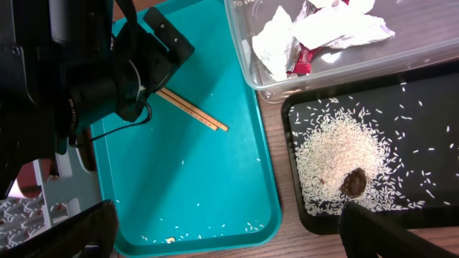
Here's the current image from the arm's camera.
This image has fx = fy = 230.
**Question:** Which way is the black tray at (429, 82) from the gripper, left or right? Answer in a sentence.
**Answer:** To line up with the black tray at (429, 82), the gripper must shift right.

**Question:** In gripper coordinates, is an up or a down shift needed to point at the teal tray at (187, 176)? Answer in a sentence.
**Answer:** For pointing at the teal tray at (187, 176), the required vertical shift in gripper coordinates is down.

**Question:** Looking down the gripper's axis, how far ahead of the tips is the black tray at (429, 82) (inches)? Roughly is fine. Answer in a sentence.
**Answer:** The forward offset of the black tray at (429, 82) from the gripper's fingertips along the gripper's axis is 9 in.

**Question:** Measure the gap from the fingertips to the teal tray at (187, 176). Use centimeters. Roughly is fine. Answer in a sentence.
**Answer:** Right now, the teal tray at (187, 176) is 30 cm from the gripper tips.

